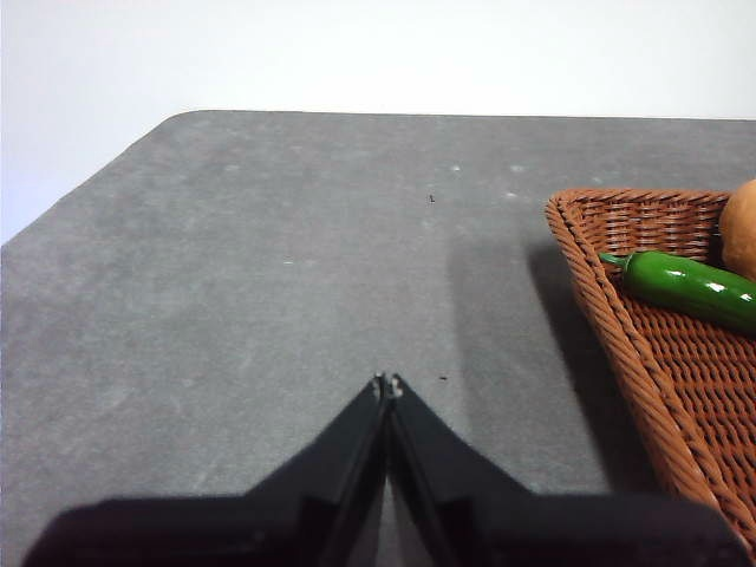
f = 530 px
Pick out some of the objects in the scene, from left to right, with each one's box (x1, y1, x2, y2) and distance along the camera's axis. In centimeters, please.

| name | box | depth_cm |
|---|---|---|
| brown wicker basket | [546, 189, 756, 560] | 28.1 |
| green chili pepper | [600, 250, 756, 335] | 31.3 |

